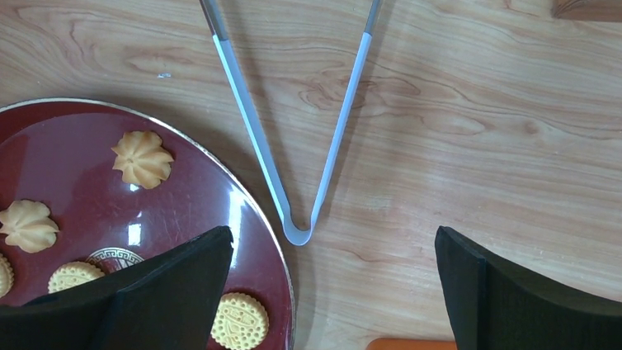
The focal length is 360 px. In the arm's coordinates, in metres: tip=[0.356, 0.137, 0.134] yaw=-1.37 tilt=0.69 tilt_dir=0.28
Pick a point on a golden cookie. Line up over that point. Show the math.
Golden cookie: at (241, 322)
Going straight down, the gripper lands at: (349, 187)
Gap right in the picture ≈ -0.084 m
Gap up in the picture ≈ -0.106 m
Picture right, in the arm's axes = (cos(yaw), sin(yaw)) = (cos(-1.37), sin(-1.37)) = (0.199, -0.980)
Picture up, in the arm's axes = (-sin(yaw), cos(yaw)) = (0.980, 0.199)
Move = gap right × picture right + gap up × picture up = -0.084 × (0.199, -0.980) + (-0.106) × (0.980, 0.199) = (-0.121, 0.061) m
New position = tip + move = (0.356, 0.137) + (-0.121, 0.061) = (0.235, 0.198) m
Distance to move = √((-0.121)² + 0.061²) = 0.136 m
Lined up already (within 0.02 m)? 0.136 ≥ 0.02, so no
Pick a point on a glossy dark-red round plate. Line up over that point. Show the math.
Glossy dark-red round plate: at (59, 132)
Going straight down, the gripper lands at: (349, 187)
Gap right in the picture ≈ -0.215 m
Gap up in the picture ≈ 0.040 m
Picture right, in the arm's axes = (cos(yaw), sin(yaw)) = (cos(-1.37), sin(-1.37)) = (0.199, -0.980)
Picture up, in the arm's axes = (-sin(yaw), cos(yaw)) = (0.980, 0.199)
Move = gap right × picture right + gap up × picture up = -0.215 × (0.199, -0.980) + 0.040 × (0.980, 0.199) = (-0.004, 0.219) m
New position = tip + move = (0.356, 0.137) + (-0.004, 0.219) = (0.352, 0.356) m
Distance to move = √((-0.004)² + 0.219²) = 0.219 m
Lined up already (within 0.02 m)? 0.219 ≥ 0.02, so no
